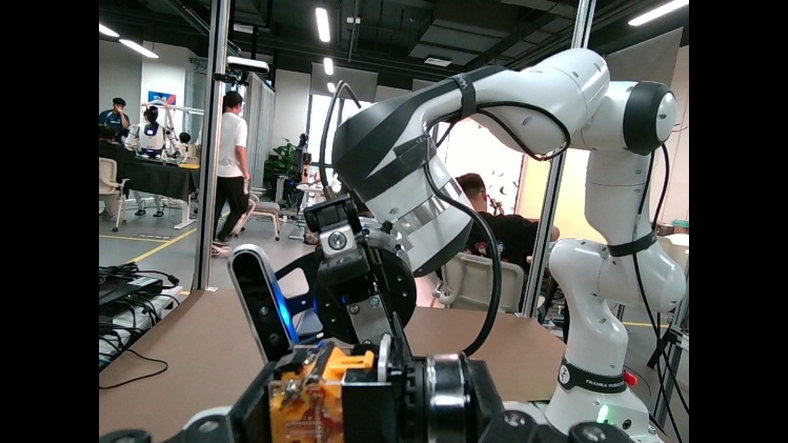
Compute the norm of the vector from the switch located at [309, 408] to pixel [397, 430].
roughly 28 mm
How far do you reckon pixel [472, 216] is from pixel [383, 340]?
Close to 312 mm.
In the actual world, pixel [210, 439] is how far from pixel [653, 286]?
Roughly 778 mm.
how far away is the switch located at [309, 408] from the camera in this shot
127 mm, roughly.
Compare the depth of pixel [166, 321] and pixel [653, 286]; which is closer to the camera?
Closer: pixel [653, 286]
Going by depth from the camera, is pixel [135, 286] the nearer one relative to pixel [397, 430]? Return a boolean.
False
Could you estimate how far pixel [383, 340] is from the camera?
Close to 146 mm.
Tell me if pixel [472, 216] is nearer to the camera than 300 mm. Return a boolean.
False
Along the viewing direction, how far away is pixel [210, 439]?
105 mm from the camera.
